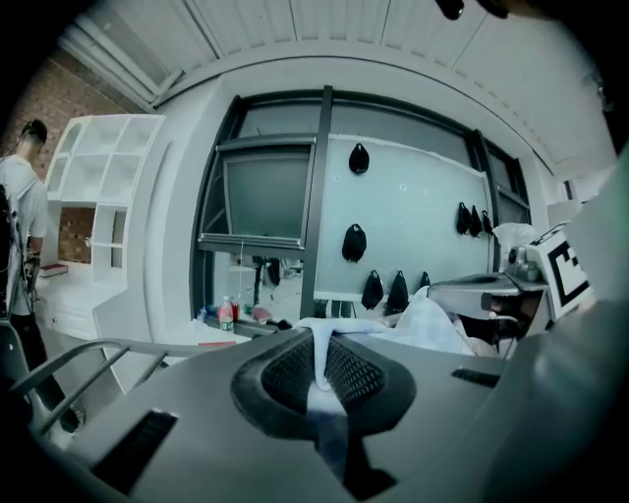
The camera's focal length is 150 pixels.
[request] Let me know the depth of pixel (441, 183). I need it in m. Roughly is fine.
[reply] 0.95 meters
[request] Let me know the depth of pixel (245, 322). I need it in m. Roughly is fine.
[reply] 1.08 meters
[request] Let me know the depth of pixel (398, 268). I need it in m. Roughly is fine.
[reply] 0.97 meters
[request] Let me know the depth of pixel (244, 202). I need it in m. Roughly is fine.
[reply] 1.15 meters
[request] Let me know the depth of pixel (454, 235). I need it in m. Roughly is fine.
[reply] 0.95 meters
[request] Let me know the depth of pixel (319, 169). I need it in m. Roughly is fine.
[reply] 0.90 meters
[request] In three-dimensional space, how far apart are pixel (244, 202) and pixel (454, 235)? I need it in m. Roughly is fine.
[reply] 1.75 meters
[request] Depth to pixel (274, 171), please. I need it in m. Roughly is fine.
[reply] 1.07 meters
